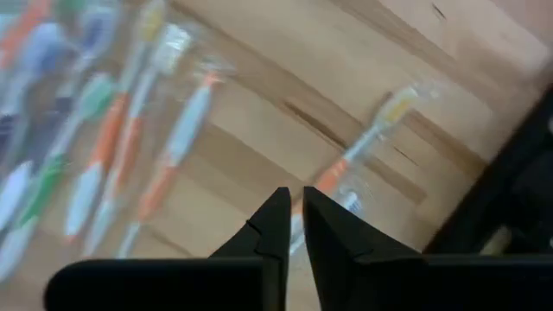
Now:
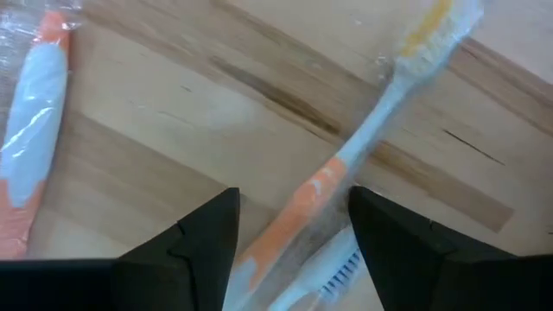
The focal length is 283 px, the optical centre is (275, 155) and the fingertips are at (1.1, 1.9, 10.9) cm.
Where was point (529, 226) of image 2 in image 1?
[434, 203]
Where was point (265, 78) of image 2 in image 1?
[313, 115]
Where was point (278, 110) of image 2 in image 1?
[315, 131]
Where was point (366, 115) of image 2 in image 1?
[359, 139]
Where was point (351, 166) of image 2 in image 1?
[350, 163]
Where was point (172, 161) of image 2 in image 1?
[256, 151]
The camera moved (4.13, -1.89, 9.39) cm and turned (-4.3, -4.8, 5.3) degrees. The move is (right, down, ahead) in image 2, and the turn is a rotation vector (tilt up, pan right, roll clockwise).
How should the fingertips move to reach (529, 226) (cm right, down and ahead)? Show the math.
Same point in image 1: (434, 203)
Lens distortion: small
Without the rotation = (434, 203) rotated by (4.3, 4.8, -5.3) degrees = (468, 167)
Disparity in x = 468 - 529 = -61 px
Pixels from centre = 468 - 275 = 193 px
Depth = (focal length * move right - pixels from centre * move ahead) / disparity = (283 * 4.13 - 193 * 9.39) / (-61) = (1168.79 - 1812.27) / (-61) = -643.48 / (-61) = 10.5 cm
Right of the camera: about 9.6 cm
Down from the camera: about 2.7 cm
Offset = (right, down, depth) - fingertips = (9.6, 2.7, 10.5) - (1.1, 1.9, 10.9) = (8.5, 0.8, -0.4) cm
Is that point where the fingertips would close? no
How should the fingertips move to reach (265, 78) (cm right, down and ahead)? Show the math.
Same point in image 1: (313, 115)
Lens distortion: small
Without the rotation = (313, 115) rotated by (4.3, 4.8, -5.3) degrees = (333, 88)
Disparity in x = 333 - 265 = 68 px
Pixels from centre = 333 - 275 = 58 px
Depth = (focal length * move right - pixels from centre * move ahead) / disparity = (283 * 4.13 - 58 * 9.39) / 68 = (1168.79 - 544.62) / 68 = 624.17 / 68 = 9.2 cm
Right of the camera = (x - centre x) * depth / focal length = (265 - 275) * 9.2 / 283 = -0.3 cm
Down from the camera = (y - centre y) * depth / focal length = (78 - 155) * 9.2 / 283 = -2.5 cm
Offset = (right, down, depth) - fingertips = (-0.3, -2.5, 9.2) - (1.1, 1.9, 10.9) = (-1.4, -4.4, -1.7) cm
Is that point where the fingertips would close? no
